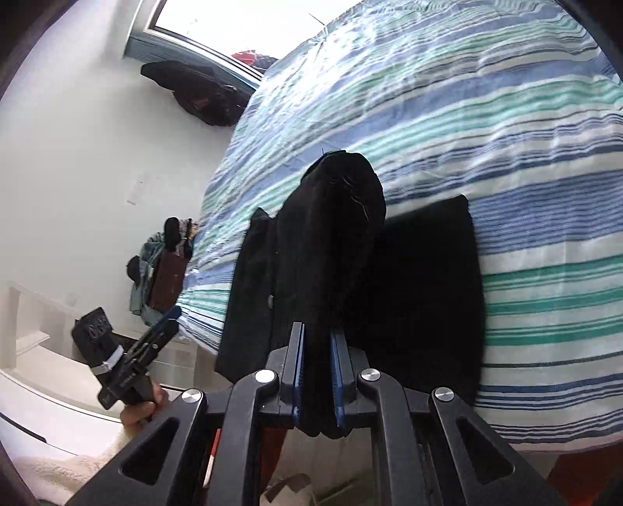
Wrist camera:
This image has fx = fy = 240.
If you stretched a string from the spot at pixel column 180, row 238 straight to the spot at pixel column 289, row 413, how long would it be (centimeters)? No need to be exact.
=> 187 cm
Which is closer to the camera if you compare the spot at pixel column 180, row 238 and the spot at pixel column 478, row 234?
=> the spot at pixel column 478, row 234
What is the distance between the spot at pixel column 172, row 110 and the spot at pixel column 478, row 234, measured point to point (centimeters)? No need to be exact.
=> 285 cm
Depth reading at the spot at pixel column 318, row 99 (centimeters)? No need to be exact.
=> 47 cm
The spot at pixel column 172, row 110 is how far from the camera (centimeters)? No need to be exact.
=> 180 cm
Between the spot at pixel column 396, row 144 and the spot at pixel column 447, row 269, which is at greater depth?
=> the spot at pixel column 396, row 144
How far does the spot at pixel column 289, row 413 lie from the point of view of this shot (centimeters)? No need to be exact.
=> 7 cm
